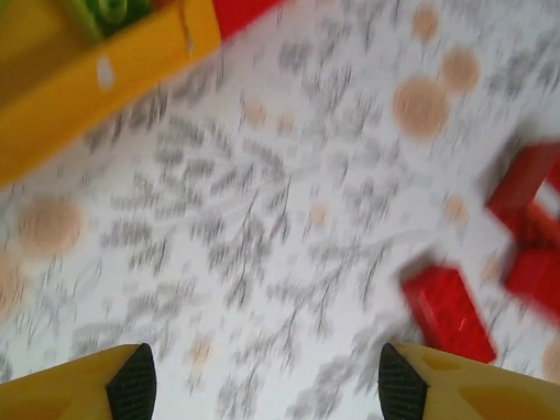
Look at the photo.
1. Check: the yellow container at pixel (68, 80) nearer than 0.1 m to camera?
no
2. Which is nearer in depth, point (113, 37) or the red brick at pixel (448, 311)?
point (113, 37)
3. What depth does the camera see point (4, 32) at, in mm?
192 mm
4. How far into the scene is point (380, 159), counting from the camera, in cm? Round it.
26 cm
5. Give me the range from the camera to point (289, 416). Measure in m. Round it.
0.24 m
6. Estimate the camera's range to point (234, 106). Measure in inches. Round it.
9 in
